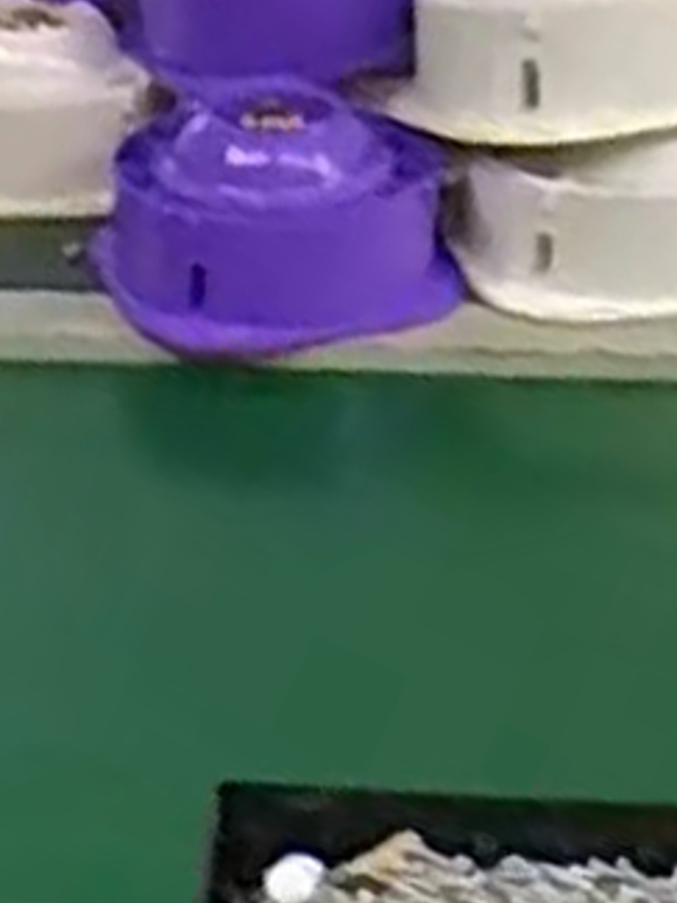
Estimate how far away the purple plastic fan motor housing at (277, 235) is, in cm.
81.5
